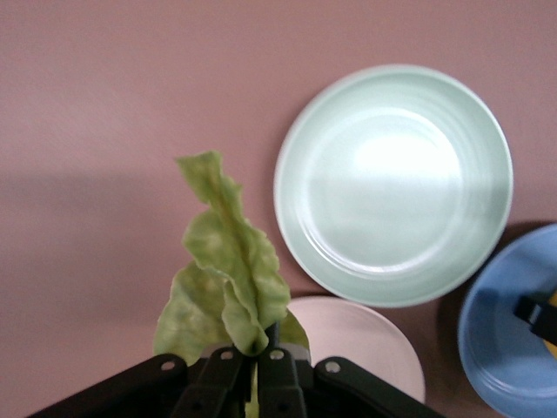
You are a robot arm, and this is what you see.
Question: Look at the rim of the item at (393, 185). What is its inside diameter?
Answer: 7.5 inches

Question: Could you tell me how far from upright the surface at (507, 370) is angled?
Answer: 83°

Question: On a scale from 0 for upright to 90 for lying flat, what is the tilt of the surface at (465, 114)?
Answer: 56°

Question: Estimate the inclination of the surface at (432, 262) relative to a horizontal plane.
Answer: 29°

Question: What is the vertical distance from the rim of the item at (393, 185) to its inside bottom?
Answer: 0.8 inches

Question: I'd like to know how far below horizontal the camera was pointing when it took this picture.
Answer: 82°

